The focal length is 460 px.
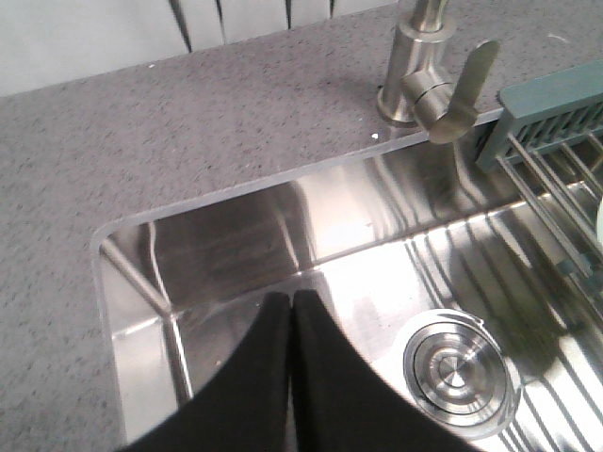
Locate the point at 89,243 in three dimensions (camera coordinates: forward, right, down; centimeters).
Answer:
(36.5, -15.7, 2.7)

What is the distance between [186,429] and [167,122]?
0.398m

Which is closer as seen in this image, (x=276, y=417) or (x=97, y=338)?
(x=276, y=417)

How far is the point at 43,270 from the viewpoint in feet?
1.160

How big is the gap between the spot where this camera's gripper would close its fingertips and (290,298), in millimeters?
381

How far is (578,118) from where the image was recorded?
456mm

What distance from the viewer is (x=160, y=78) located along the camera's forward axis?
462 mm

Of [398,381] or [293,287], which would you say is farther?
[293,287]

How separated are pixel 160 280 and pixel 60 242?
0.114 meters

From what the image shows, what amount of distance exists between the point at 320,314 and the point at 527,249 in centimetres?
55.5

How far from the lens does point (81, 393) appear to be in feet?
1.004

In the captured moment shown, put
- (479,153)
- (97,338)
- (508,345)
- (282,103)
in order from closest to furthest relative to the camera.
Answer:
(97,338) < (282,103) < (479,153) < (508,345)

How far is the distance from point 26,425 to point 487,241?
51.0cm

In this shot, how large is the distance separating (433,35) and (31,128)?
0.359 m

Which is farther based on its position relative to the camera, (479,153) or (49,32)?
(479,153)

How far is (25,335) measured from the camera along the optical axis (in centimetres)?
32.7

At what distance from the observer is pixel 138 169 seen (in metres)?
0.404

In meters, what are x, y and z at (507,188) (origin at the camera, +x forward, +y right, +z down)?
(0.564, 0.261, -0.024)

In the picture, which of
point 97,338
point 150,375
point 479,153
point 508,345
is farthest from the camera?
point 508,345

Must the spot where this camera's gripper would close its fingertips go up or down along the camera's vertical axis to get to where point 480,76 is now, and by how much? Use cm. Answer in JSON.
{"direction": "up", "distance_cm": 11.9}

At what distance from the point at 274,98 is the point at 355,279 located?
0.237 m

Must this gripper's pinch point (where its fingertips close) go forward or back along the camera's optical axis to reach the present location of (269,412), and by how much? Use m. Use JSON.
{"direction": "back", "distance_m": 0.054}

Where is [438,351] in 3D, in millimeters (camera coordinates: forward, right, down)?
(515, 163, 158)

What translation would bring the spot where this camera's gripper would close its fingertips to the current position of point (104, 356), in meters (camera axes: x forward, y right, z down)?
(0.198, -0.127, 0.070)

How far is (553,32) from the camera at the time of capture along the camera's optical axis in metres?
0.476

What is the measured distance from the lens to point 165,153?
41.2cm

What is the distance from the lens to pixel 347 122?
1.405ft
